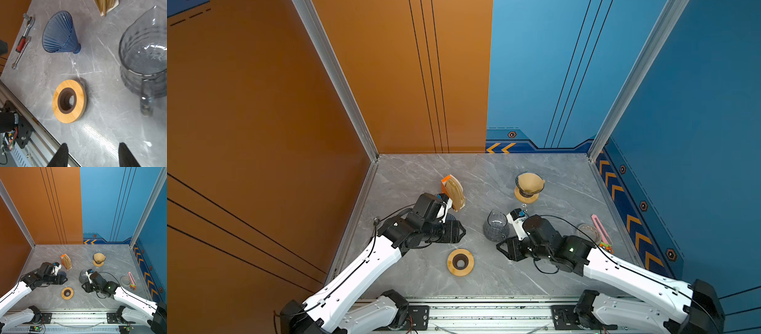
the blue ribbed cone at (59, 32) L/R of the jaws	Left.
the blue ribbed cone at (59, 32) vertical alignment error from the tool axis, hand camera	Up: 7.7 cm.
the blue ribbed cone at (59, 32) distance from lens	27.6 cm.
